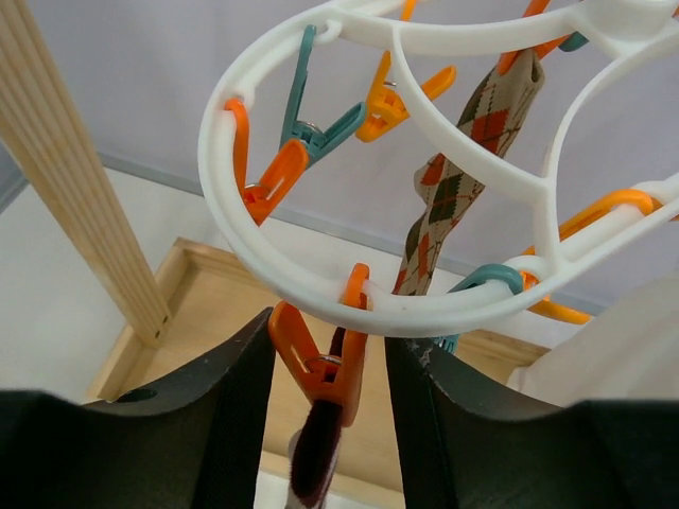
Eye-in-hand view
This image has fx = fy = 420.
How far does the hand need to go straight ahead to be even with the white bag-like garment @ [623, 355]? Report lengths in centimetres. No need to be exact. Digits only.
10
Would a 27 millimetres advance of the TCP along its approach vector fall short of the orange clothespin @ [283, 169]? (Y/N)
Y
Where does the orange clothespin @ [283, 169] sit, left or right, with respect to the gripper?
left
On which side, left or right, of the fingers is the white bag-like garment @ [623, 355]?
right
